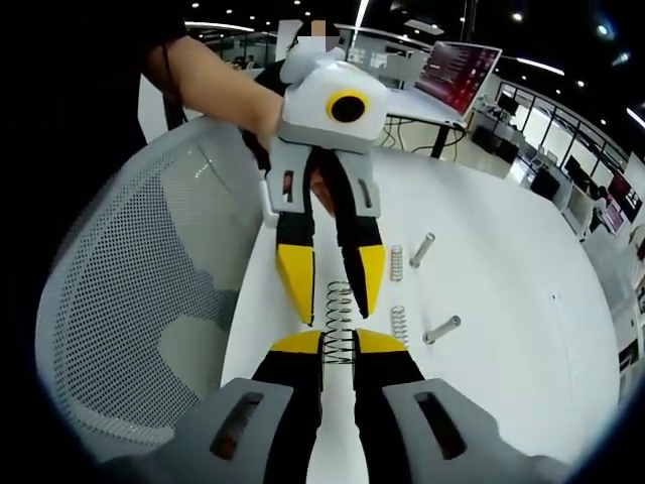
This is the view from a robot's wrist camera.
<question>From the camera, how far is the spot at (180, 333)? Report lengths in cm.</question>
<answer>Approx. 16.9 centimetres</answer>
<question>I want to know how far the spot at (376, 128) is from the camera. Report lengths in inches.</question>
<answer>Approx. 5.5 inches</answer>
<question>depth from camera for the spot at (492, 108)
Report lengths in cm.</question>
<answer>Approx. 332.0 centimetres</answer>
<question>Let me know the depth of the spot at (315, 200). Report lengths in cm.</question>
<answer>Approx. 36.4 centimetres</answer>
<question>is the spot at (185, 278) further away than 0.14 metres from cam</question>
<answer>Yes</answer>
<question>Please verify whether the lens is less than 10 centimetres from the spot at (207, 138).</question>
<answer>No</answer>
